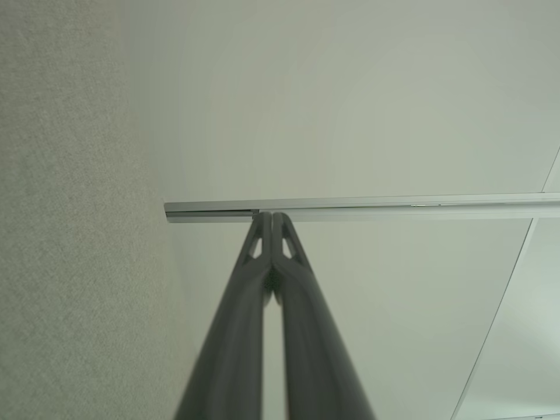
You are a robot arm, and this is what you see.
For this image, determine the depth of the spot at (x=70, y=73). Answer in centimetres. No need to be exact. 22 centimeters.
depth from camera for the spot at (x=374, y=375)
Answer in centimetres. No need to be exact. 108 centimeters.
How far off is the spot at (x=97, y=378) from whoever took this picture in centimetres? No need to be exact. 25 centimeters.
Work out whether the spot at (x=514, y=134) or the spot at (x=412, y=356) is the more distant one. The spot at (x=412, y=356).
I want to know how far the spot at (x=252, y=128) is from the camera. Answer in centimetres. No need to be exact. 67 centimeters.
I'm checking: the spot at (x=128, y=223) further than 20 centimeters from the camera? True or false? True.
